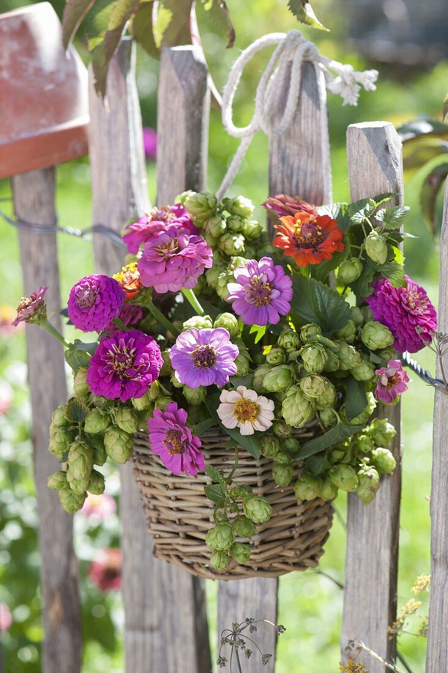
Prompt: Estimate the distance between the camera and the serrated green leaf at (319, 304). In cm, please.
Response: 103.2

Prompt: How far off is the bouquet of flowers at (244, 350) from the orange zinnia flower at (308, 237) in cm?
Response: 11.8

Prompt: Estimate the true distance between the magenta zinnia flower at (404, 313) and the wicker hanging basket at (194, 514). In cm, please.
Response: 27.4

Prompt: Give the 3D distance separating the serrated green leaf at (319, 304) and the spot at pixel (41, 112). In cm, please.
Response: 49.6

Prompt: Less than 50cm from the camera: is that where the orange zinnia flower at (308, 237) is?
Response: No.

